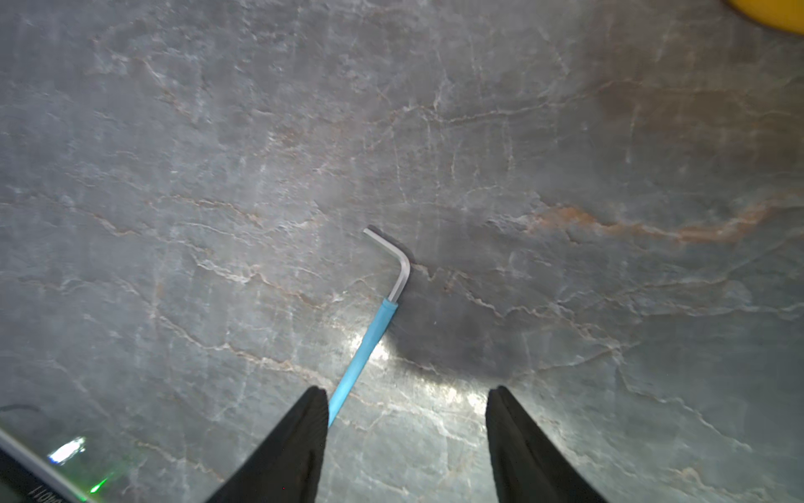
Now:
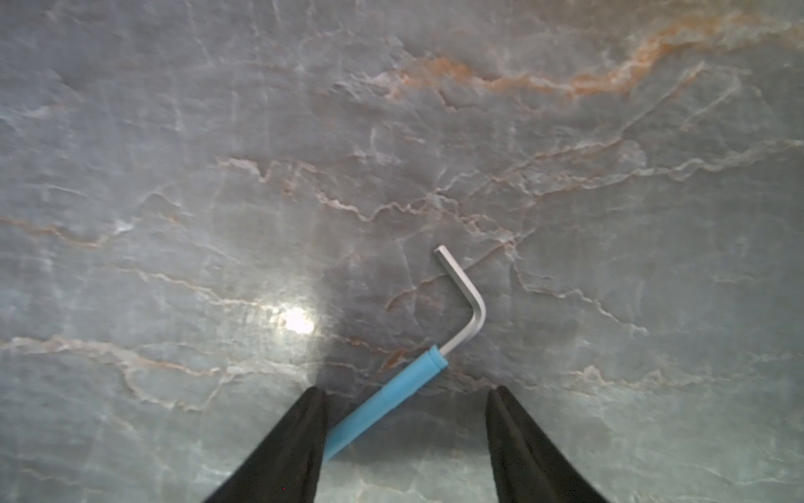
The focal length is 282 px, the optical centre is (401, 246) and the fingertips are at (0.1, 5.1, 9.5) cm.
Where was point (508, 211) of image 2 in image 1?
[617, 324]
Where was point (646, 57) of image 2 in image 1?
[753, 216]
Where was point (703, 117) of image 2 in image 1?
out of view
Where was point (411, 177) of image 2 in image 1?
[537, 289]
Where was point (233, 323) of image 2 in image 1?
[397, 374]
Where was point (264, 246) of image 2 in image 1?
[425, 324]
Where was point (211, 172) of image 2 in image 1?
[396, 270]
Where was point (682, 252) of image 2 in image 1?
[790, 383]
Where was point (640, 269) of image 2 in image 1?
[744, 391]
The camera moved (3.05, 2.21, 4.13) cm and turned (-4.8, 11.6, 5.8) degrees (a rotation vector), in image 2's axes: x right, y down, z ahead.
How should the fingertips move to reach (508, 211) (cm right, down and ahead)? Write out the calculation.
Same point in image 1: (617, 324)
Lens distortion: small, but non-square pixels can throw off triangulation
Estimated depth: about 9.1 cm
Right of the camera = (x - centre x) * depth / focal length = (508 - 401) * 9.1 / 282 = 3.5 cm
Down from the camera = (y - centre y) * depth / focal length = (211 - 246) * 9.1 / 282 = -1.1 cm
From the fingertips = (right, down, depth) - fingertips = (3.5, -1.1, 9.1) - (0.1, 5.1, 9.5) = (3.4, -6.2, -0.4) cm
Between the fingers? no
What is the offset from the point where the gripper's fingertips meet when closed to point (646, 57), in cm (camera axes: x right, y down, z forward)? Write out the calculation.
Same point in image 1: (753, 216)
Lens distortion: small, but non-square pixels can throw off triangulation
Estimated depth: about 8.7 cm
Right of the camera: about 7.6 cm
Down from the camera: about -5.5 cm
From the fingertips = (right, down, depth) - fingertips = (7.6, -5.5, 8.7) - (0.1, 5.1, 9.5) = (7.5, -10.6, -0.8) cm
Between the fingers? no
